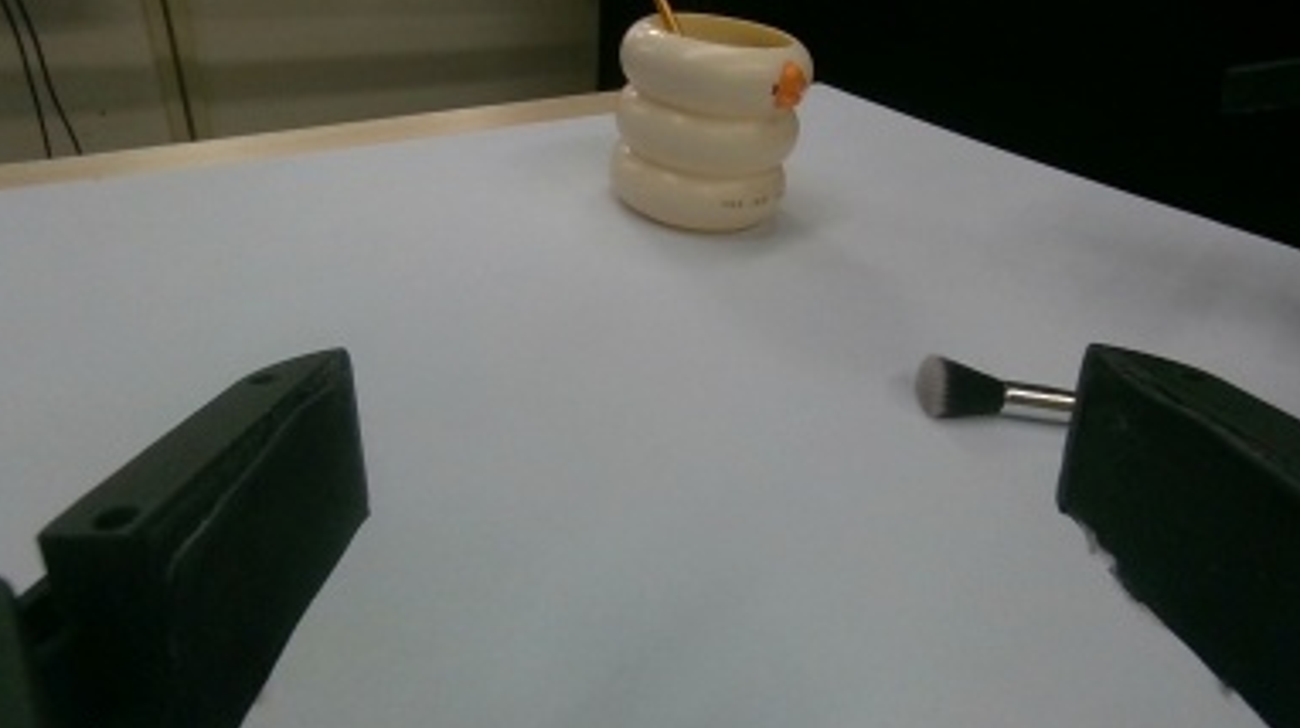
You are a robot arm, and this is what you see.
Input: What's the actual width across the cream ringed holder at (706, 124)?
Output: 9.4 centimetres
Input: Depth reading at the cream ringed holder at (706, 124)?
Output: 36.9 centimetres
